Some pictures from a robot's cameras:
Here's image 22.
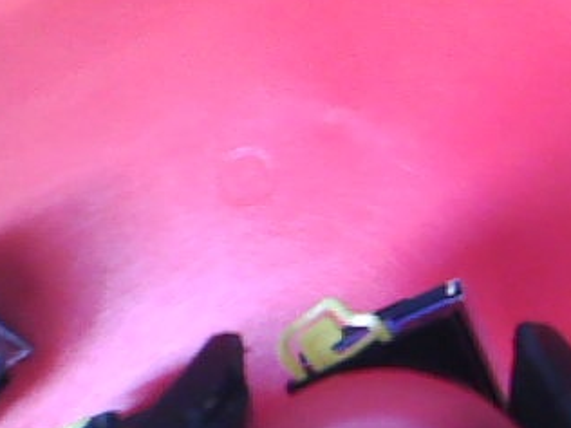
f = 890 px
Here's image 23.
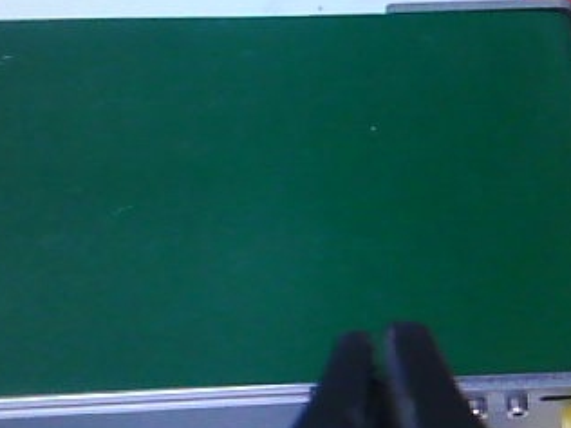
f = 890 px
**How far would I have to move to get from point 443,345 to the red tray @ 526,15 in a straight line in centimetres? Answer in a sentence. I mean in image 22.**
Taking depth into account, point 443,345 and the red tray @ 526,15 are 9.5 cm apart.

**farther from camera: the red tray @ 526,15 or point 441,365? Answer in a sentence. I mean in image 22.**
Of the pair the red tray @ 526,15 and point 441,365, the one farther out is the red tray @ 526,15.

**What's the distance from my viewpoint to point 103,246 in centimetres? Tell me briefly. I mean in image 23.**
Point 103,246 appears at a camera distance of 31.8 cm.

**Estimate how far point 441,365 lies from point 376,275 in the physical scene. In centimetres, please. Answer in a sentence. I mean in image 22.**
Measured in 3D, the distance from point 376,275 to point 441,365 is 4.6 cm.

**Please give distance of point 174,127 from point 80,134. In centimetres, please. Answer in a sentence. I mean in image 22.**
In the real scene, point 174,127 and point 80,134 are separated by 2.5 cm, point to point.

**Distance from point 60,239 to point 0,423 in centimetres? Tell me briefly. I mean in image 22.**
distance from point 0,423 to point 60,239 is roughly 4.8 cm

